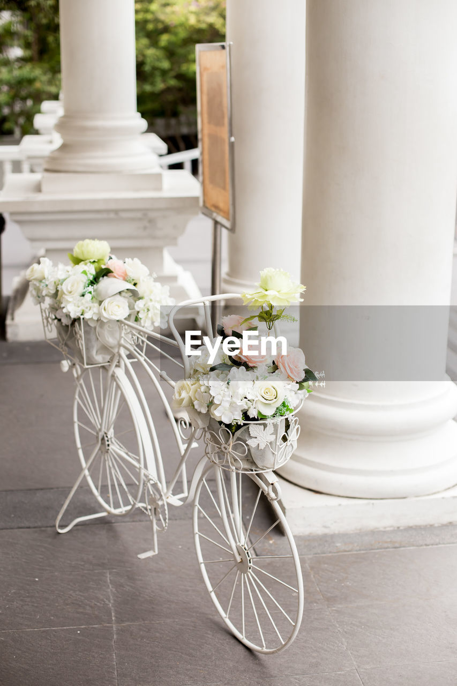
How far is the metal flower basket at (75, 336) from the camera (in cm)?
334.4
